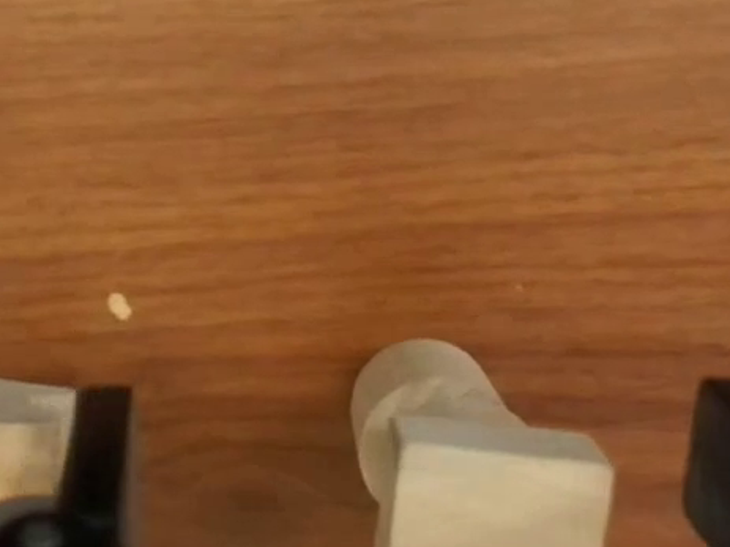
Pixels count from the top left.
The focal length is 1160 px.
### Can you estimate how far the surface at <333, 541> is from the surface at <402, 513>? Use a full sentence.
The real-world distance between the surface at <402, 513> and the surface at <333, 541> is approximately 7.2cm.

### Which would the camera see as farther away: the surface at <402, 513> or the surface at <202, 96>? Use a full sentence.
Comparing the surface at <402, 513> with the surface at <202, 96>, the object at greater depth is the surface at <202, 96>.

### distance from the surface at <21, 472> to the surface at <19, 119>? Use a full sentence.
Between the surface at <21, 472> and the surface at <19, 119>, the distance is 7.2cm.

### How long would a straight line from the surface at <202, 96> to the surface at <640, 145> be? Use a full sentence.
Taking depth into account, the surface at <202, 96> and the surface at <640, 145> are 8.7cm apart.

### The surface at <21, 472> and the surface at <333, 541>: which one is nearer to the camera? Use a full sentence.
The nearer to the camera, of the surface at <21, 472> and the surface at <333, 541>, is the surface at <21, 472>.

